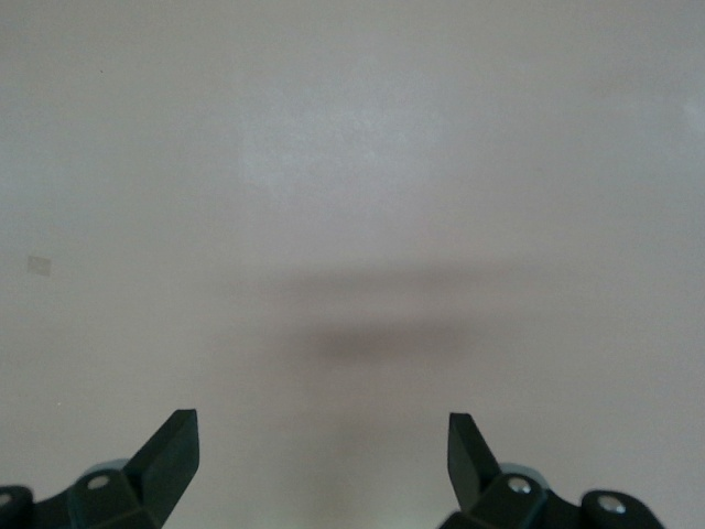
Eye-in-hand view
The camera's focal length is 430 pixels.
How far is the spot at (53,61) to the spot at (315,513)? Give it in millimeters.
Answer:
685 millimetres
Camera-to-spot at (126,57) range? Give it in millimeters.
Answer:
513 millimetres
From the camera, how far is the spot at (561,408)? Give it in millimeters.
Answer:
575 millimetres
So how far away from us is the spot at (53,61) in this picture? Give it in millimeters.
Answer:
515 millimetres
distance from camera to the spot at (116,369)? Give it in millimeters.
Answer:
576 millimetres
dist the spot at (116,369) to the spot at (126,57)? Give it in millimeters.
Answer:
402 millimetres
